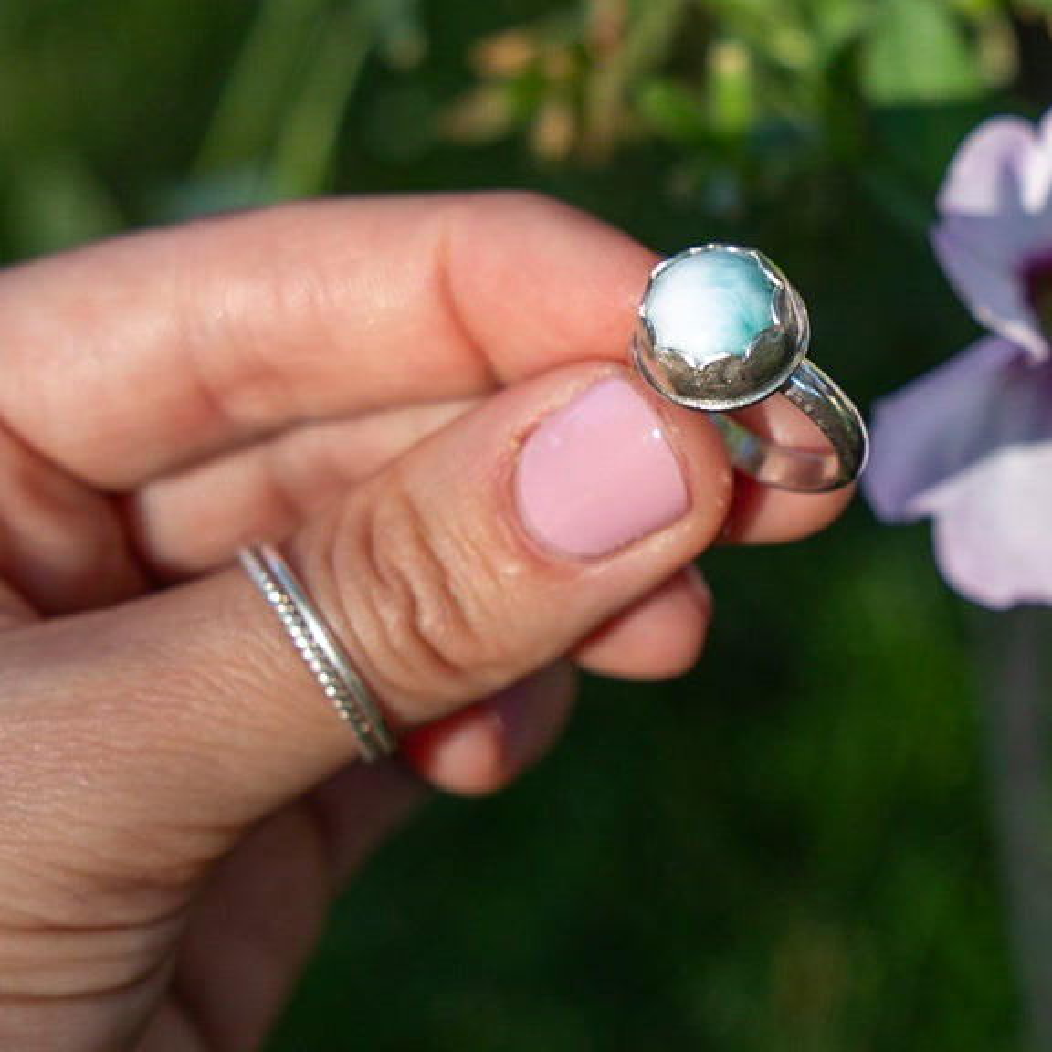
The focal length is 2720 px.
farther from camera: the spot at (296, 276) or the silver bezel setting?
the spot at (296, 276)

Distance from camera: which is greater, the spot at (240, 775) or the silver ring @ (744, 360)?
the spot at (240, 775)

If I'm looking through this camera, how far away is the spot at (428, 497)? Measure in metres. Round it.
about 0.25 meters

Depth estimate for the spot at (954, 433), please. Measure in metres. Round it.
about 0.24 meters

